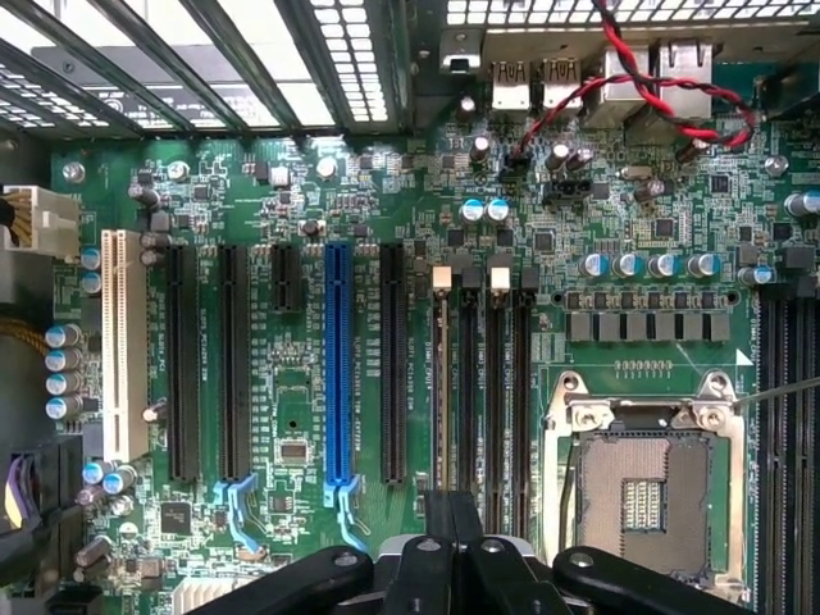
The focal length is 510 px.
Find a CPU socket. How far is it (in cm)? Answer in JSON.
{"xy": [648, 495], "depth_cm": 19.1}
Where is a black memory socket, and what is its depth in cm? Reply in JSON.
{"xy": [495, 383], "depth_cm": 19.3}
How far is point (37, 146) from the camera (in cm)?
19.4
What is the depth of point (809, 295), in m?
0.172
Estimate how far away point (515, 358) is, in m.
0.192
